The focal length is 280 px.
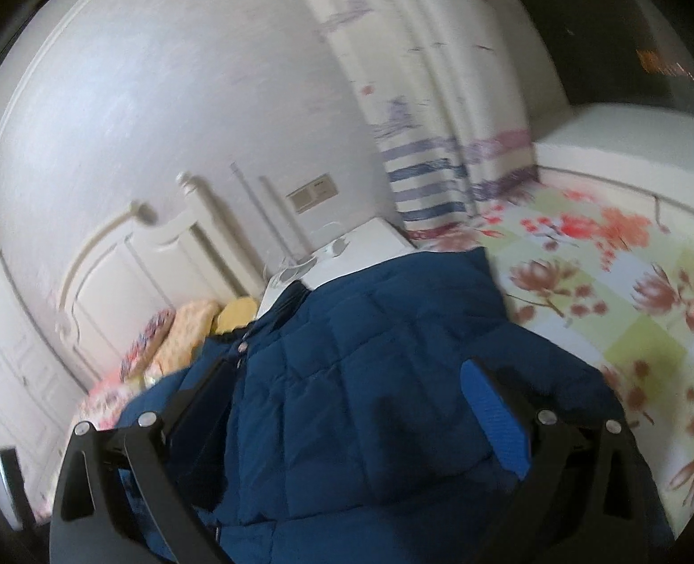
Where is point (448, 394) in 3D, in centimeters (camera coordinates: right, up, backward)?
(6.0, -6.6, -14.5)

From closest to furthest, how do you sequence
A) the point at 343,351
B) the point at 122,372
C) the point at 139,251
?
the point at 343,351 → the point at 122,372 → the point at 139,251

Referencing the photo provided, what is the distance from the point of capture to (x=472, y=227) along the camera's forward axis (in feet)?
1.125

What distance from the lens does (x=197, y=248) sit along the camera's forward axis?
3.256 ft

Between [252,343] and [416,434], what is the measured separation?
0.245 m

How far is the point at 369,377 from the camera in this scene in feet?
0.631

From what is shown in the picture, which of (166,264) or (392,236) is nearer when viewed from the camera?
(392,236)

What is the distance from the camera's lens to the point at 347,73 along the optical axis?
650 mm

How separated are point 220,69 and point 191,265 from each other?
81.8 cm

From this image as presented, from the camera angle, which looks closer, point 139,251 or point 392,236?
point 392,236

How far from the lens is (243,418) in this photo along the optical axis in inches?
8.83

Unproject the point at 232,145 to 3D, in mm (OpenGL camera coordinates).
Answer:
(-435, 516, -892)

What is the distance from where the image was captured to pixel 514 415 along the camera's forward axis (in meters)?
0.064

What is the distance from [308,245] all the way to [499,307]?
963 mm

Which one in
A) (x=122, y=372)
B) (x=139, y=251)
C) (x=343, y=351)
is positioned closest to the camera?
(x=343, y=351)

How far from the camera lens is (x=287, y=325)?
0.318 meters

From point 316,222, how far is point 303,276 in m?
0.245

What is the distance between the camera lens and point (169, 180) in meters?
0.906

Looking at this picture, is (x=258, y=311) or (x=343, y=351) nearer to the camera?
(x=343, y=351)

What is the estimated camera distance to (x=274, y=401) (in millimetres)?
223

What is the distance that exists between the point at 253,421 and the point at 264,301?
30.66 inches

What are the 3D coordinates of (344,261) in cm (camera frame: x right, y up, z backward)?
(-0.8, 6.3, -86.7)

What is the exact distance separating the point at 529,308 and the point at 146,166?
1.307 metres
